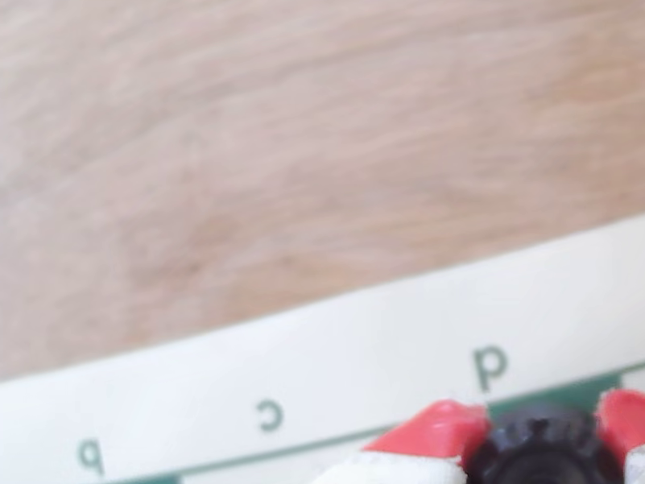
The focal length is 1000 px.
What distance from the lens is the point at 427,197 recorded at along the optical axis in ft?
0.53

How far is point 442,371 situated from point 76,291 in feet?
0.24

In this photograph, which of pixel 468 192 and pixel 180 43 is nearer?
pixel 468 192

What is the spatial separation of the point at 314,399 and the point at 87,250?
5.5cm

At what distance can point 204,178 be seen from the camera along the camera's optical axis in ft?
0.58

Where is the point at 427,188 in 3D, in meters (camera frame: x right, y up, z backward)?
(0.017, 0.009, -0.162)

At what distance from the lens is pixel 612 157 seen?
15.3 centimetres

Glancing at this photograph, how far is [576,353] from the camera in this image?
14.7 centimetres

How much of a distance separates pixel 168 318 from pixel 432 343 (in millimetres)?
49

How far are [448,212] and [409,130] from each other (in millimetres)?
16

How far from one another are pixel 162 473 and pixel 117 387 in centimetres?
1.8

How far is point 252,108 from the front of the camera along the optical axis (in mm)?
178

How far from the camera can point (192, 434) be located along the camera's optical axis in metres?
0.17

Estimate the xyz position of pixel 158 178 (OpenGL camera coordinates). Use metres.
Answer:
(-0.031, 0.012, -0.181)

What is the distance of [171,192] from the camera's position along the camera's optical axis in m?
0.18

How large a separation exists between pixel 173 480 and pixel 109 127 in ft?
0.23

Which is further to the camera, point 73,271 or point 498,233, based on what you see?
point 73,271

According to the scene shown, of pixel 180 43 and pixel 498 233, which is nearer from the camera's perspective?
pixel 498 233

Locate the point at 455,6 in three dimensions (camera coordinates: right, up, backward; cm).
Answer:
(2.2, 4.1, -16.9)

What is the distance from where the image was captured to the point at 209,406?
0.548 feet

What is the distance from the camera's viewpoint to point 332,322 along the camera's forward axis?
0.16 meters
